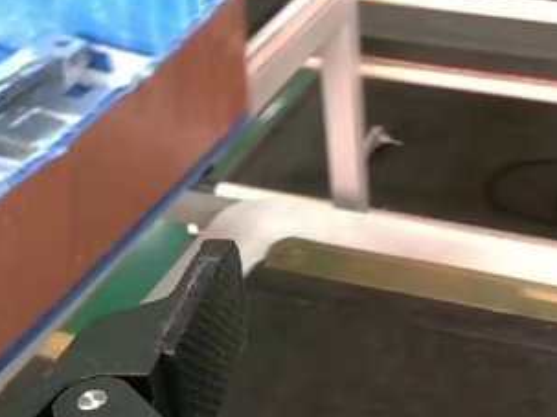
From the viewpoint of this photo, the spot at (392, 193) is 55.4 inches away.
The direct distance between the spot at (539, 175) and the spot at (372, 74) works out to 18.6 inches.
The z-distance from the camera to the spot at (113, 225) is 13.4 inches.
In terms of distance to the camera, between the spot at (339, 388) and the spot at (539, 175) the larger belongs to the spot at (539, 175).
